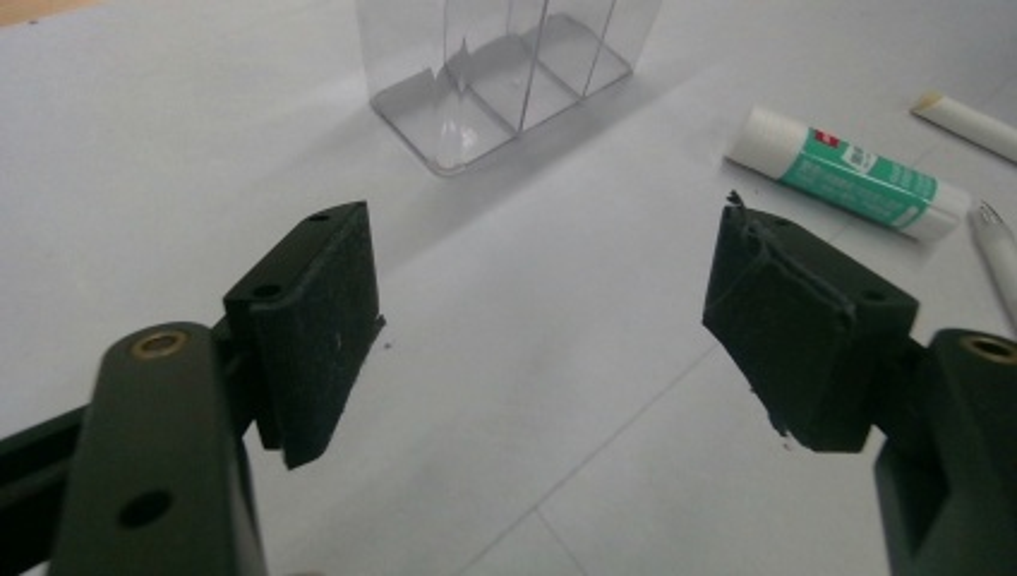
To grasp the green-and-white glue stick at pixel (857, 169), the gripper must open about 24 mm.
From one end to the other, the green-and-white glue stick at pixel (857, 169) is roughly 97 mm.
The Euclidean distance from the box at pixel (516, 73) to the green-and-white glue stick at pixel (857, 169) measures 149 mm.
